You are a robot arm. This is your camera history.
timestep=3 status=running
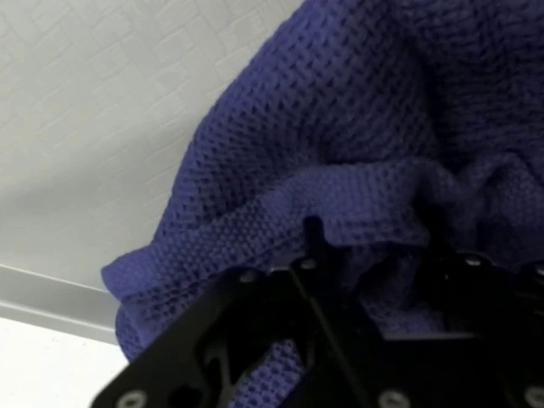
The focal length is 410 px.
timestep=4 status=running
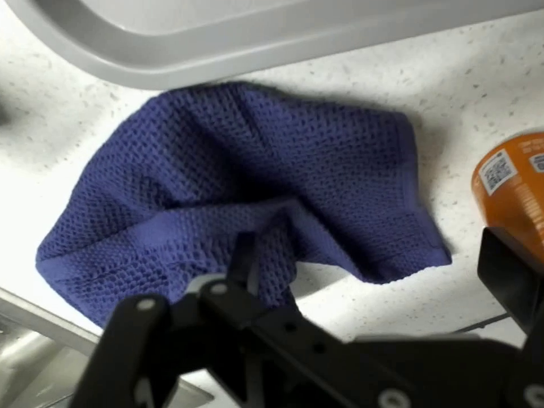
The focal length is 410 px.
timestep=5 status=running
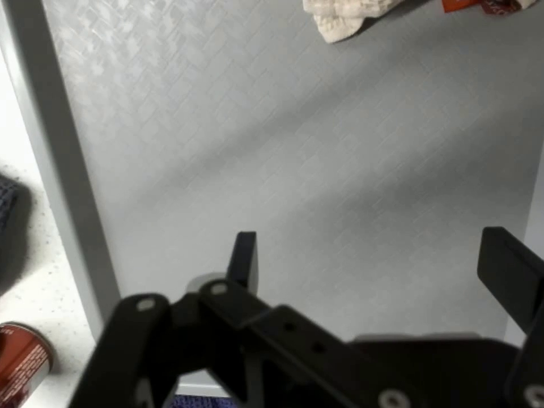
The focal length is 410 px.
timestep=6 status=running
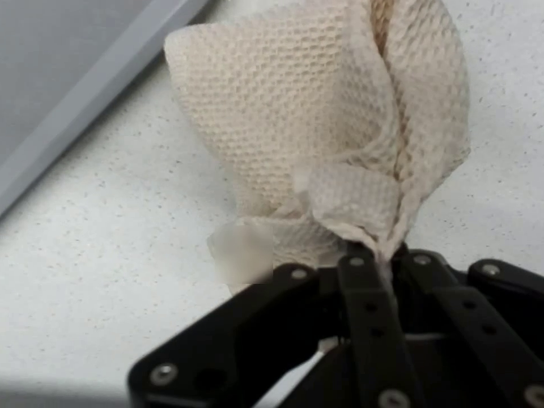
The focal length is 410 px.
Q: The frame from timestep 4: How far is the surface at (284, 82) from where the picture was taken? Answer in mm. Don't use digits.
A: two hundred two millimetres
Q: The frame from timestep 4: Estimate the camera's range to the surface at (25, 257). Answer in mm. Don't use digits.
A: three hundred fifteen millimetres
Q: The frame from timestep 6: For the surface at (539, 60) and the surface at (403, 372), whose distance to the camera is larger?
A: the surface at (539, 60)
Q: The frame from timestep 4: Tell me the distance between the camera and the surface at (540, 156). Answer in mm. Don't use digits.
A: one hundred ninety-one millimetres
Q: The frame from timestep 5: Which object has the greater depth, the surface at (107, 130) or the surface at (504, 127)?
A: the surface at (107, 130)
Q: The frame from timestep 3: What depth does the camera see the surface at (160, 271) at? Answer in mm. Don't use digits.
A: one hundred fifty-five millimetres
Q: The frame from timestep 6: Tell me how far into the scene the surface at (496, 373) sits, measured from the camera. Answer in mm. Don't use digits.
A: seventy-four millimetres
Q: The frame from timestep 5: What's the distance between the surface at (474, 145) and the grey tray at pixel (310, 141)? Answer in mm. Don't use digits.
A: ninety millimetres
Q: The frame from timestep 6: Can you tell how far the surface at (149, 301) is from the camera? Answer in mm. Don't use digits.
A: three hundred ninety-two millimetres
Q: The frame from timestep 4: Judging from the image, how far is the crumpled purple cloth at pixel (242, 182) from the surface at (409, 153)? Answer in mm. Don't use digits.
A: ninety-one millimetres
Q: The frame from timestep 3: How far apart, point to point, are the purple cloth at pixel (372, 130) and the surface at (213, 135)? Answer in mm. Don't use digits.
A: fifty-three millimetres
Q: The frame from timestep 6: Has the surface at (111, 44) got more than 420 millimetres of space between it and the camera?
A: nope
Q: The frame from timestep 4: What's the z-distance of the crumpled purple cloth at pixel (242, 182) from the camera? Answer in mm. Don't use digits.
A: two hundred thirty-two millimetres
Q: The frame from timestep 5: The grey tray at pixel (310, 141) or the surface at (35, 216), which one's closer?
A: the grey tray at pixel (310, 141)
